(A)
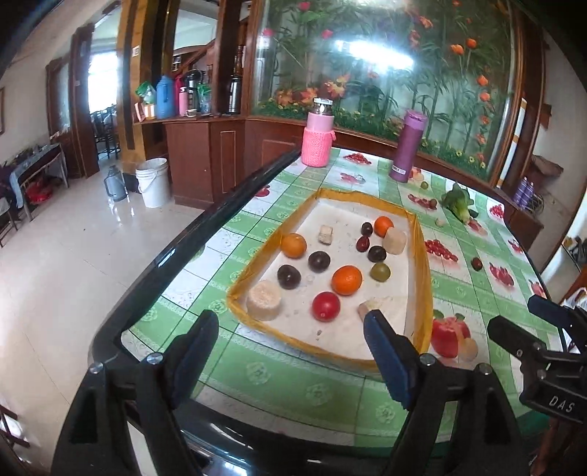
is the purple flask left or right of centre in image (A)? right
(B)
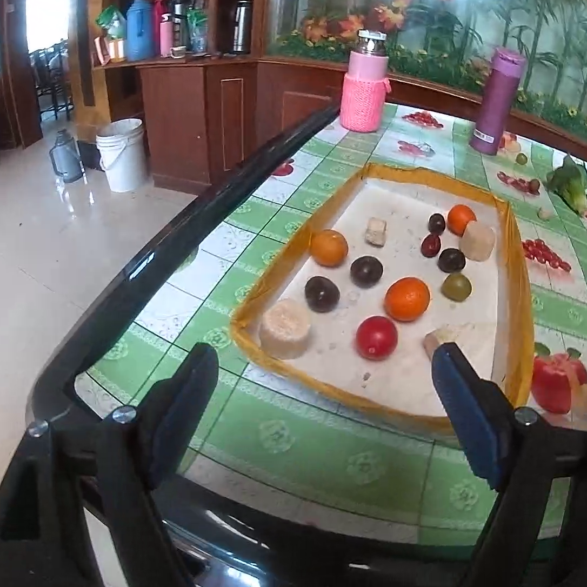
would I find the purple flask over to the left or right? right
